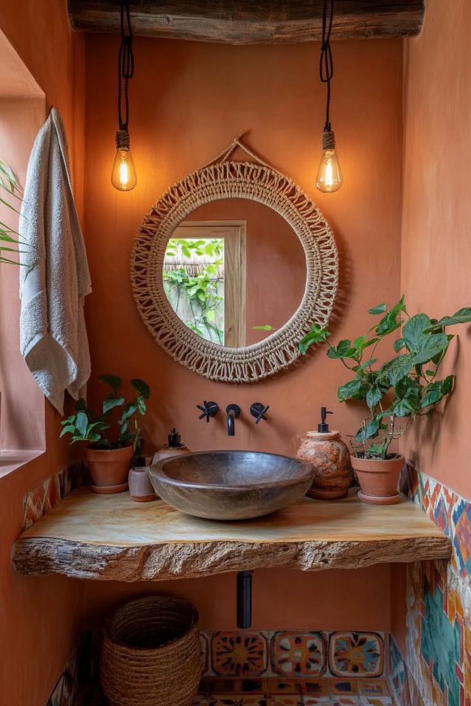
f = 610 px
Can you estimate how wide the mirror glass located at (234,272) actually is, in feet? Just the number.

1.2

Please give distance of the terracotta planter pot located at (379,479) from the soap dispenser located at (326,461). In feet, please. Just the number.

0.4

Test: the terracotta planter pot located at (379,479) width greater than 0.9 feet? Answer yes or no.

No.

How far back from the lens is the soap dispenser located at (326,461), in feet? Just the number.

4.5

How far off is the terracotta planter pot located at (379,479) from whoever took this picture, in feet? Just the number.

4.4

